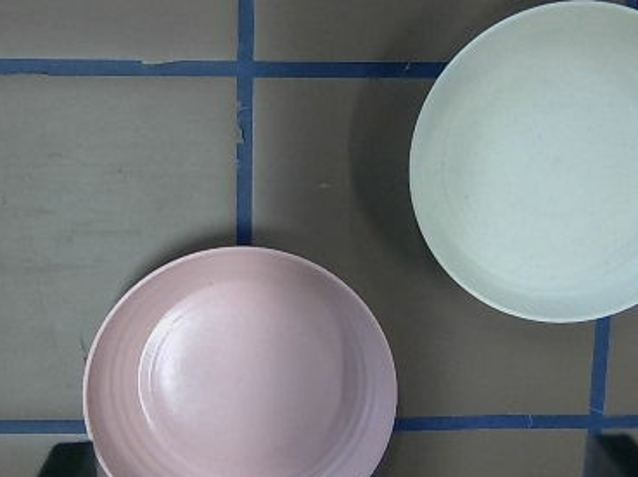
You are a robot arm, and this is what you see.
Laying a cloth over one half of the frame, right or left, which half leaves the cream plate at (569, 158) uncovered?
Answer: Left.
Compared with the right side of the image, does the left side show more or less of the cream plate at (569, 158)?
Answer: Less.
